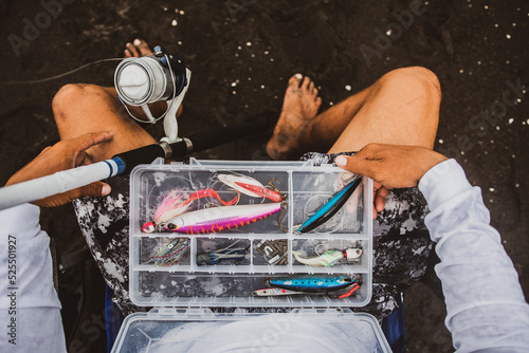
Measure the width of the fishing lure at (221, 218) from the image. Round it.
Roughly 3 centimeters.
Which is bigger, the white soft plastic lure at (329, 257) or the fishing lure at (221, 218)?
The fishing lure comes out bigger.
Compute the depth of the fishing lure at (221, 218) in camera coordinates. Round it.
That's 52 centimeters.
